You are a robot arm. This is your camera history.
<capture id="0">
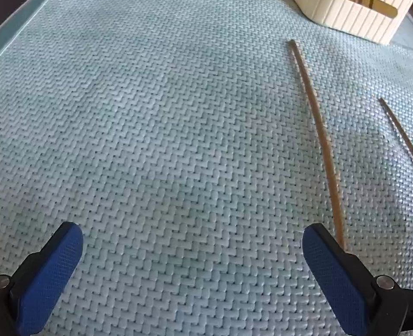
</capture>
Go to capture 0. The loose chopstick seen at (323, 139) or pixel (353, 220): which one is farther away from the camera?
Between the loose chopstick seen at (323, 139) and pixel (353, 220), the more distant from the lens is the loose chopstick seen at (323, 139).
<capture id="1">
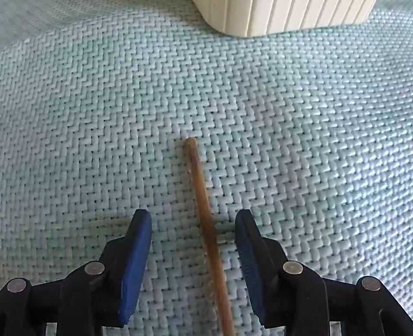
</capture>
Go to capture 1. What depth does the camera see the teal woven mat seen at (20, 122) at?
The teal woven mat seen at (20, 122) is at a depth of 15 cm.
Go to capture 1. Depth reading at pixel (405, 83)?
Seen from the camera, pixel (405, 83) lies at a depth of 17 cm.
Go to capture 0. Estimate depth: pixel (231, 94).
The camera sees pixel (231, 94) at a depth of 20 cm.
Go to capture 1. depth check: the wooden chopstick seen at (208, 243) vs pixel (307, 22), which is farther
Between pixel (307, 22) and the wooden chopstick seen at (208, 243), the one that lies farther from the camera is pixel (307, 22).
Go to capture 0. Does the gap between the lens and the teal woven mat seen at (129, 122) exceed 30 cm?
No.
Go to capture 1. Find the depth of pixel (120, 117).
From the lens, pixel (120, 117) is about 15 cm away.
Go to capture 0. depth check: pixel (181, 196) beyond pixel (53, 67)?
No.
